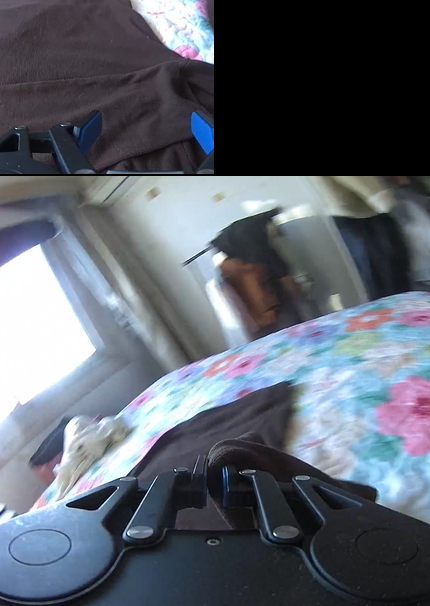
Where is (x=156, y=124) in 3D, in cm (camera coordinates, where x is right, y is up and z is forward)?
(5.2, -4.1, 21.7)

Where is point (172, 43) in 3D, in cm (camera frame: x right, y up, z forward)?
(10.5, 7.1, 31.8)

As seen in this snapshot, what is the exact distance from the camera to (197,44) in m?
0.324

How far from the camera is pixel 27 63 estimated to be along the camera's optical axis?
0.851ft

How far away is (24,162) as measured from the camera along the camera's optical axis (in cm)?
7.0

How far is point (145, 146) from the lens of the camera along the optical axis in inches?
7.83

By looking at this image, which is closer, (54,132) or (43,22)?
(54,132)

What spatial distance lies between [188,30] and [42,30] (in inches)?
9.82

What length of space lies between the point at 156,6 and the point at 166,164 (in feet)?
1.043

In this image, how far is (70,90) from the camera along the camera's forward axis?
0.791ft

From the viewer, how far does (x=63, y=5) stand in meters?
0.337

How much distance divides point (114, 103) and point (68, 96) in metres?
0.052

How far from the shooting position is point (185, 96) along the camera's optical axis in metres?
0.243

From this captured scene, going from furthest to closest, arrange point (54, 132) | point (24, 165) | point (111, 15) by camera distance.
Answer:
point (111, 15)
point (54, 132)
point (24, 165)

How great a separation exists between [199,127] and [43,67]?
0.664 feet

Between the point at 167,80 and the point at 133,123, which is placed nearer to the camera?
the point at 133,123

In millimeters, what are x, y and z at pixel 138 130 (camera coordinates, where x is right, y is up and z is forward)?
(32, -46, 214)

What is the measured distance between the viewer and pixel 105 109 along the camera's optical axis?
0.225m

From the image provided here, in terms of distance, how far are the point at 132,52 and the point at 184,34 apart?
0.117 meters

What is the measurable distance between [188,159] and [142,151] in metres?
0.047

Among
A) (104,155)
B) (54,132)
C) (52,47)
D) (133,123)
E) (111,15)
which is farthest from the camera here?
(111,15)

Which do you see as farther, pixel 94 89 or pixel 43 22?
pixel 43 22

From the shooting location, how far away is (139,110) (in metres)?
0.230
